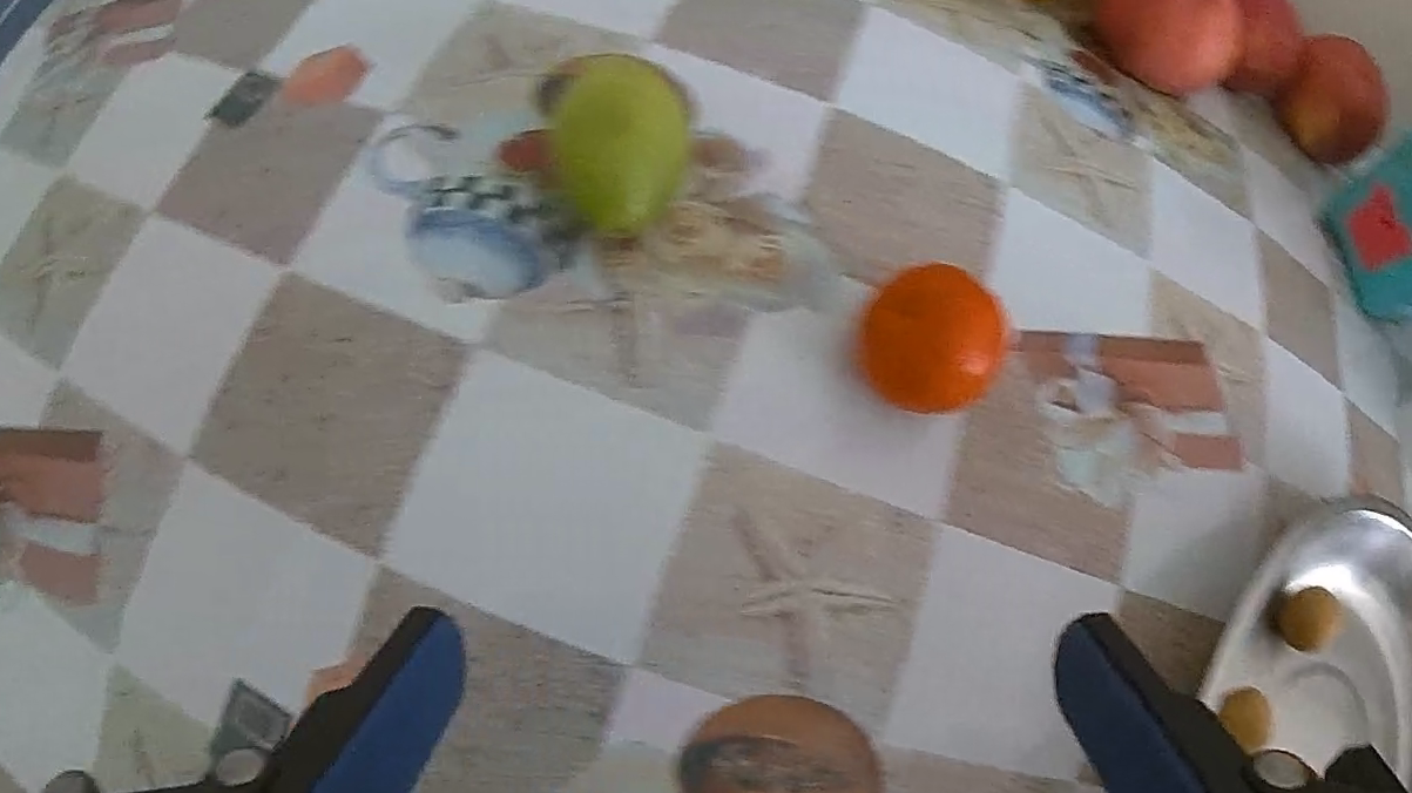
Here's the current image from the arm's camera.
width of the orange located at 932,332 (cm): 3.8
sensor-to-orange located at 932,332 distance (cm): 17.2
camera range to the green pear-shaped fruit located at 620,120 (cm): 17.2
